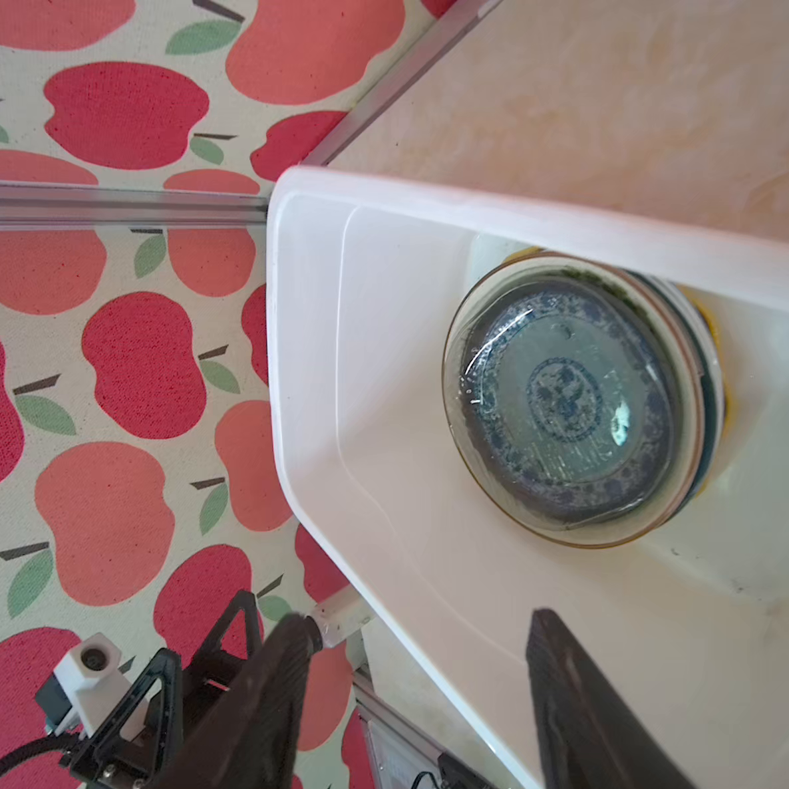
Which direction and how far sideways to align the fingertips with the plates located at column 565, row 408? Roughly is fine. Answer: right 4 in
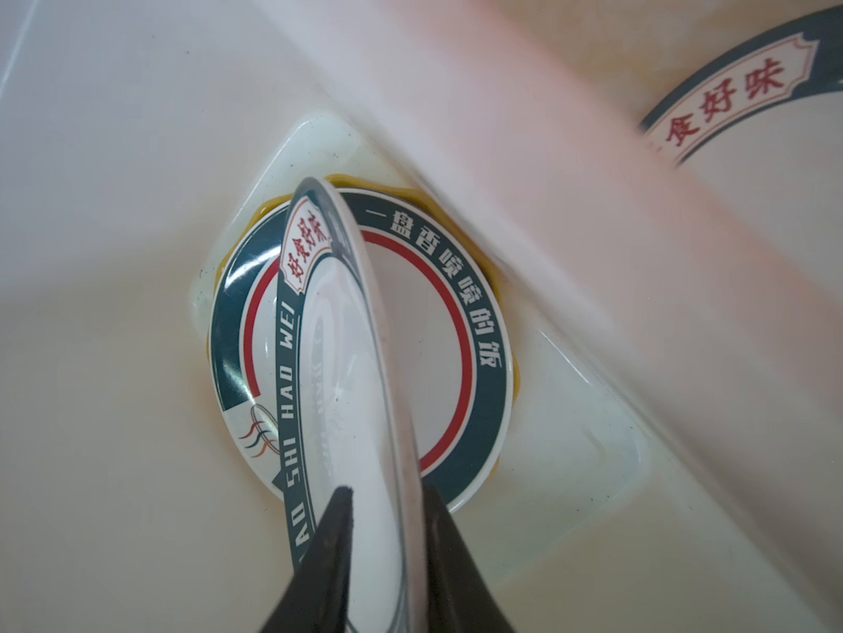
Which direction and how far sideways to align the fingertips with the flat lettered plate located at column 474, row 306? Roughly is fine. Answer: right 2 in
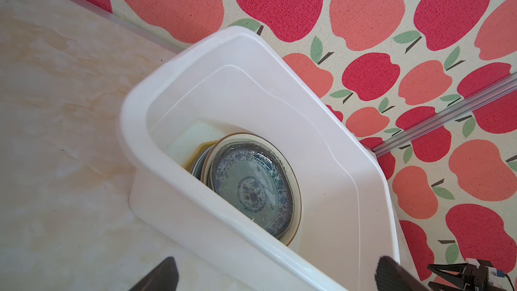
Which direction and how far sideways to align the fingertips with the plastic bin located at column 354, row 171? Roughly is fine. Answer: right 5 in
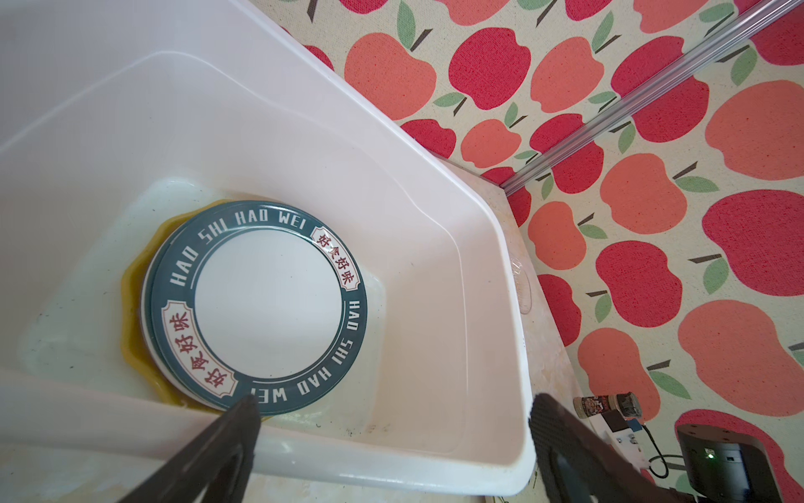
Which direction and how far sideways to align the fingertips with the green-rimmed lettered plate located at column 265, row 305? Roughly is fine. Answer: left 5 in
